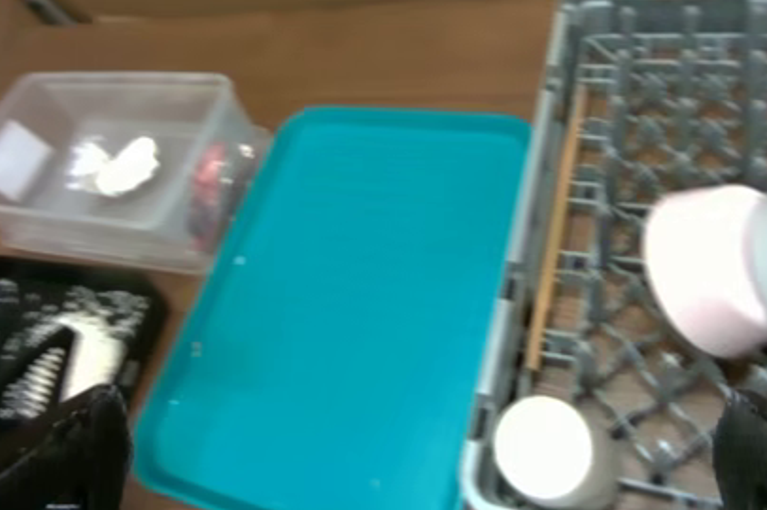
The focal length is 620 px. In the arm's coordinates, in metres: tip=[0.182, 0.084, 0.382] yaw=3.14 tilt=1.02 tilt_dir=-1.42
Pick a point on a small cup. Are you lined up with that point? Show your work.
Small cup: pixel (552, 452)
Spot straight below the gripper: below the picture
Offset right in the picture ~ 0.004 m
Offset up in the picture ~ 0.044 m
Picture right, in the arm's axes = (cos(yaw), sin(yaw)) = (cos(3.14), sin(3.14)) = (-1.000, 0.002)
Picture up, in the arm's axes = (-sin(yaw), cos(yaw)) = (-0.002, -1.000)
Move = offset right * picture right + offset up * picture up = 0.004 * (-1.000, 0.002) + 0.044 * (-0.002, -1.000) = (-0.004, -0.044) m
New position = tip + move = (0.182, 0.084) + (-0.004, -0.044) = (0.178, 0.040) m
Distance to move = sqrt((-0.004)**2 + (-0.044)**2) = 0.044 m
Lined up (within 0.02 m)? 0.044 >= 0.02, so no
